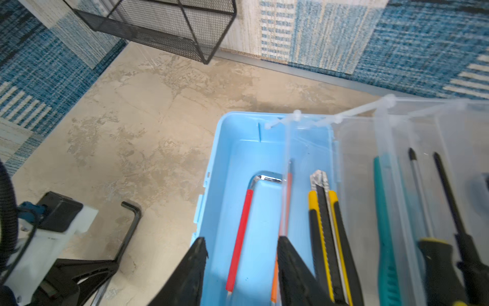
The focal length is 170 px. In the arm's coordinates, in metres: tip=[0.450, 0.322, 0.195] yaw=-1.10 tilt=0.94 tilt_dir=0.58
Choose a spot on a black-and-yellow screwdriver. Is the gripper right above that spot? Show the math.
Black-and-yellow screwdriver: pixel (445, 292)
Spot straight below the gripper: (259, 245)
Offset right in the picture ≈ 0.125 m
Offset up in the picture ≈ -0.024 m
Picture right, in the arm's axes = (cos(yaw), sin(yaw)) = (cos(-1.10), sin(-1.10)) = (0.454, -0.891)
Picture up, in the arm's axes = (-sin(yaw), cos(yaw)) = (0.891, 0.454)
Move = offset right × picture right + offset up × picture up = 0.125 × (0.454, -0.891) + (-0.024) × (0.891, 0.454) = (0.035, -0.122) m
Goal = tip + move = (0.450, 0.322) + (0.035, -0.122) = (0.485, 0.200) m
Distance to move = √(0.035² + (-0.122)²) = 0.127 m
Lined up (within 0.02 m)? 0.127 ≥ 0.02, so no
